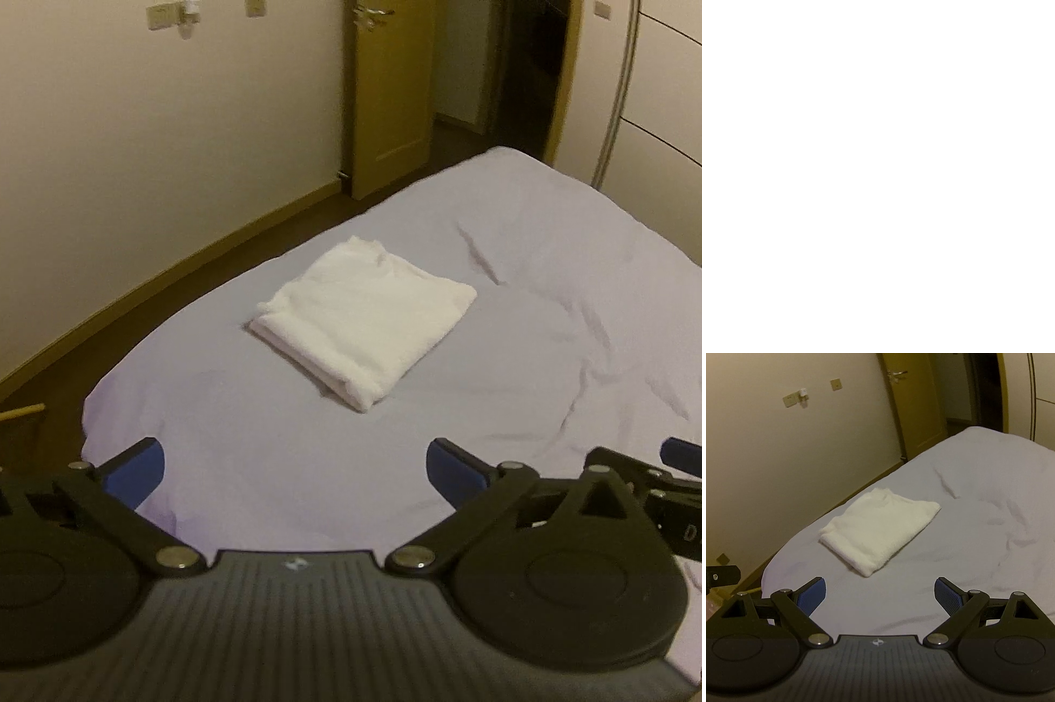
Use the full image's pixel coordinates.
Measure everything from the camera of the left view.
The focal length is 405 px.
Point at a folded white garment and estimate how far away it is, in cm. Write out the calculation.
Pixel: (366, 321)
Edges: (306, 269), (423, 356)
Apparent size = √((423 - 306)² + (356 - 269)²) = 146 px
True size ≈ 22.5 cm
Depth = focal length × true size / apparent size = 405 × 22.5 / 146 = 62.4 cm
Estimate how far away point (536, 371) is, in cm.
58.1
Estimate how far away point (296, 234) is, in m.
1.679
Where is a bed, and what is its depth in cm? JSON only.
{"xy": [546, 346], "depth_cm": 60.7}
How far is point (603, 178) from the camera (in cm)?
137.9
